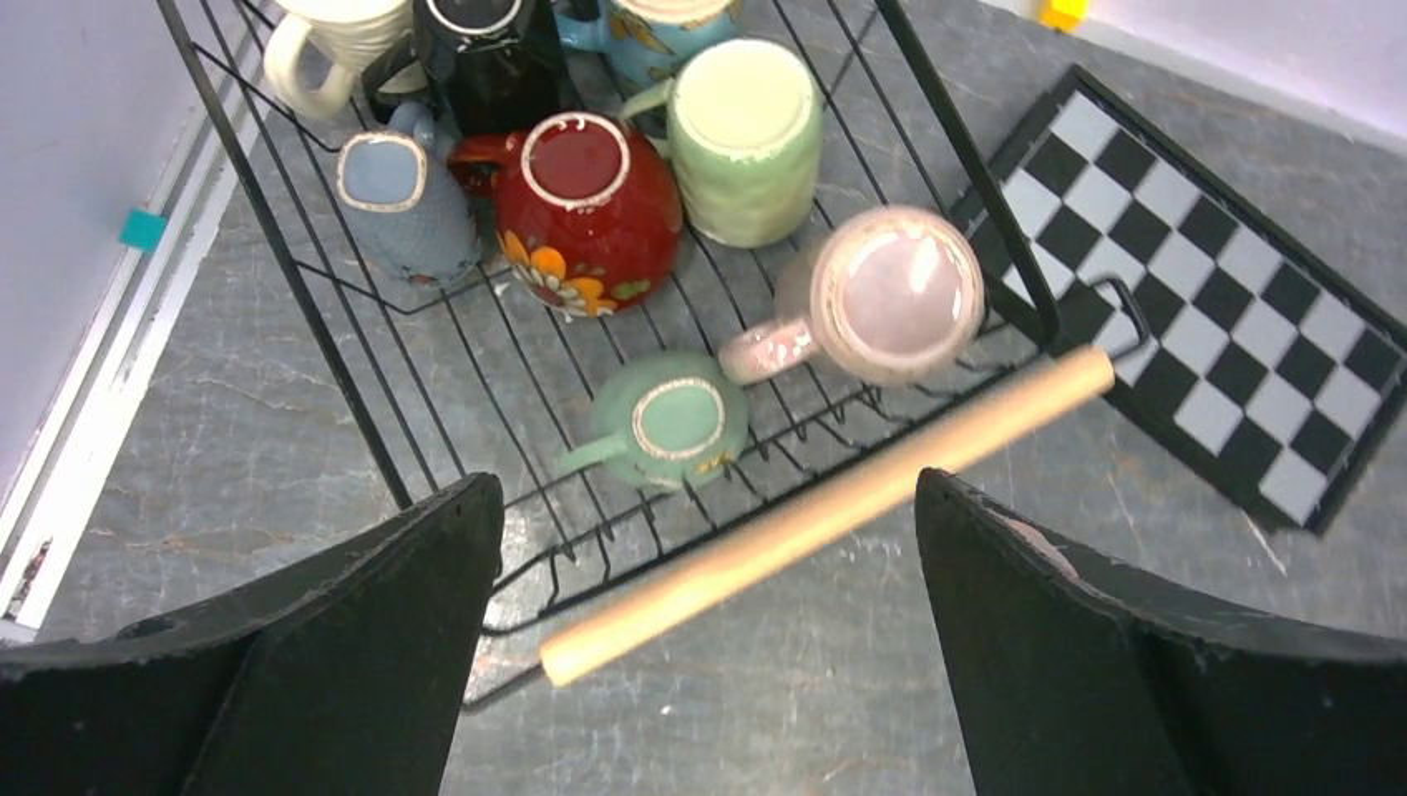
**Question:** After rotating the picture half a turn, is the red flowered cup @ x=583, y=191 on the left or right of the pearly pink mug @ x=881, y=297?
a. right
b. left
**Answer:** a

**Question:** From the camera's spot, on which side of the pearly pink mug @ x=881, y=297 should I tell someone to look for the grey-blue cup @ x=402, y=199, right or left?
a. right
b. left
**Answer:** b

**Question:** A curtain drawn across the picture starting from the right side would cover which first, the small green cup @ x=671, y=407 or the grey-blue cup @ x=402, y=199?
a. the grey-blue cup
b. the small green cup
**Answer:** b

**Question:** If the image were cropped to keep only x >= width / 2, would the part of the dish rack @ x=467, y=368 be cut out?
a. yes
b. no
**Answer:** a

